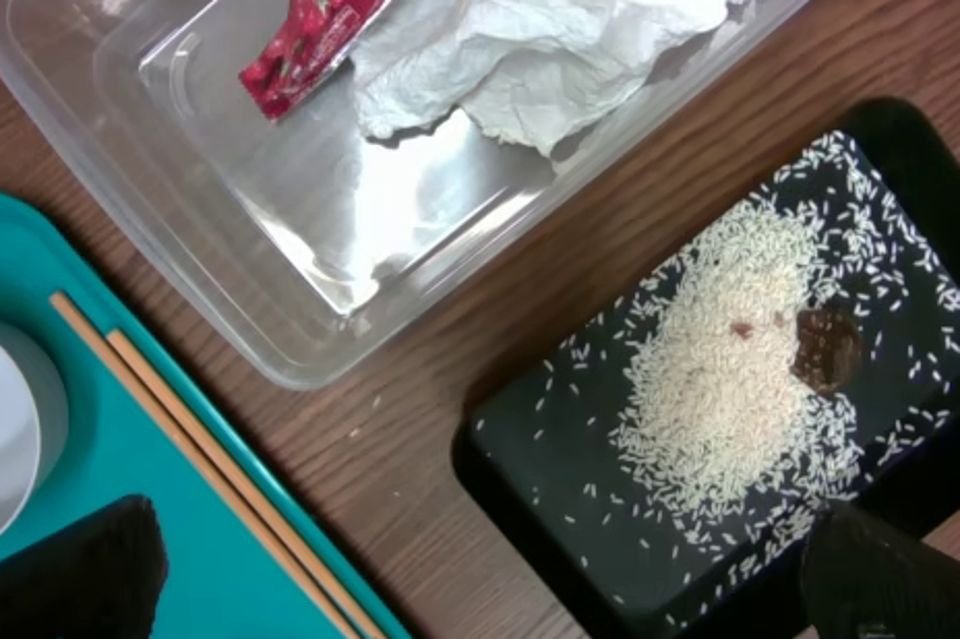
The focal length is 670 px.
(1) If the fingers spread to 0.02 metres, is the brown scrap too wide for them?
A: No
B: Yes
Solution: B
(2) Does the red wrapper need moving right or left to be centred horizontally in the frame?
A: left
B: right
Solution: B
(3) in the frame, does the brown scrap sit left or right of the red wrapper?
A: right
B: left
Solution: A
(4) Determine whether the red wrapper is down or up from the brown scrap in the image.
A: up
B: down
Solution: A
